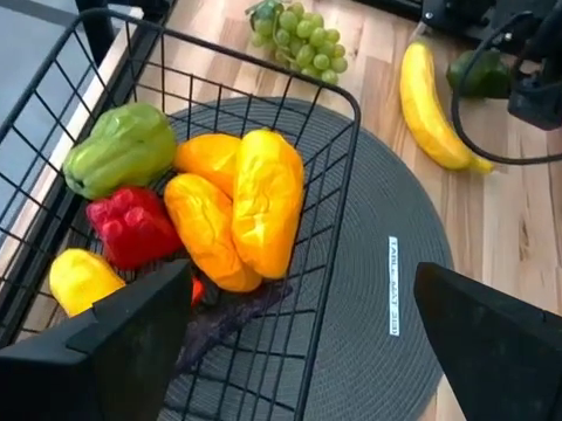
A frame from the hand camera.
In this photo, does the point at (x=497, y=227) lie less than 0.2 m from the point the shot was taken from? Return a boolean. false
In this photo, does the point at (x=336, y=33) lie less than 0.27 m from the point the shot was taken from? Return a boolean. false
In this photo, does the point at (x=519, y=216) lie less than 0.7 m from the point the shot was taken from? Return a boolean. true
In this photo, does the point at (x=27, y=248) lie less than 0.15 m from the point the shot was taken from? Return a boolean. false
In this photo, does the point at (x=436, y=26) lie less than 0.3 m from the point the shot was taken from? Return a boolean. false
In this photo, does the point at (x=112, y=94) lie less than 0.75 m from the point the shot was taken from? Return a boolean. true
